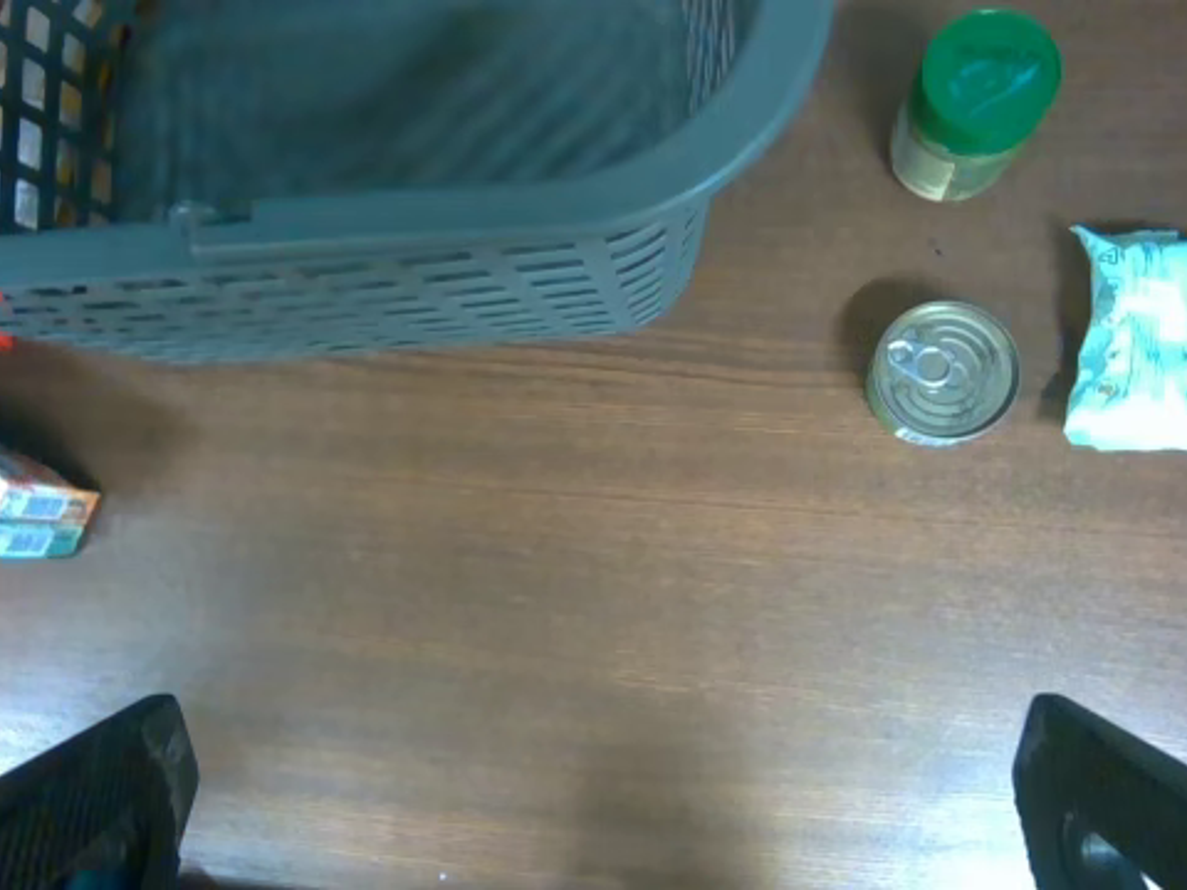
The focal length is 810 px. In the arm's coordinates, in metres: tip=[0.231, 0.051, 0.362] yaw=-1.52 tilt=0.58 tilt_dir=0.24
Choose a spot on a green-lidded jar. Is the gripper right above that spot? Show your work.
Green-lidded jar: at (980, 102)
Going straight down, the gripper lands at: (690, 591)
Offset right in the image ≈ 0.146 m
Offset up in the image ≈ 0.241 m
Image right, in the arm's axes = (cos(yaw), sin(yaw)) = (cos(-1.52), sin(-1.52)) = (0.051, -0.999)
Image up, in the arm's axes = (-sin(yaw), cos(yaw)) = (0.999, 0.051)
Move = offset right * image right + offset up * image up = 0.146 * (0.051, -0.999) + 0.241 * (0.999, 0.051) = (0.248, -0.134) m
Goal = tip + move = (0.231, 0.051) + (0.248, -0.134) = (0.479, -0.083) m
Length of the move = sqrt(0.248^2 + (-0.134)^2) = 0.282 m
Lined up (within 0.02 m)? 0.282 >= 0.02, so no
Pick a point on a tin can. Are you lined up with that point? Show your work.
Tin can: at (943, 372)
Going straight down, the gripper lands at: (690, 591)
Offset right in the image ≈ 0.137 m
Offset up in the image ≈ 0.118 m
Image right, in the arm's axes = (cos(yaw), sin(yaw)) = (cos(-1.52), sin(-1.52)) = (0.051, -0.999)
Image up, in the arm's axes = (-sin(yaw), cos(yaw)) = (0.999, 0.051)
Move = offset right * image right + offset up * image up = 0.137 * (0.051, -0.999) + 0.118 * (0.999, 0.051) = (0.125, -0.131) m
Goal = tip + move = (0.231, 0.051) + (0.125, -0.131) = (0.356, -0.080) m
Length of the move = sqrt(0.125^2 + (-0.131)^2) = 0.181 m
Lined up (within 0.02 m)? 0.181 >= 0.02, so no
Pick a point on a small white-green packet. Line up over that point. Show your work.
Small white-green packet: at (1153, 339)
Going straight down, the gripper lands at: (690, 591)
Offset right in the image ≈ 0.244 m
Offset up in the image ≈ 0.133 m
Image right, in the arm's axes = (cos(yaw), sin(yaw)) = (cos(-1.52), sin(-1.52)) = (0.051, -0.999)
Image up, in the arm's axes = (-sin(yaw), cos(yaw)) = (0.999, 0.051)
Move = offset right * image right + offset up * image up = 0.244 * (0.051, -0.999) + 0.133 * (0.999, 0.051) = (0.145, -0.237) m
Goal = tip + move = (0.231, 0.051) + (0.145, -0.237) = (0.376, -0.186) m
Length of the move = sqrt(0.145^2 + (-0.237)^2) = 0.278 m
Lined up before the move (within 0.02 m)? 0.278 >= 0.02, so no
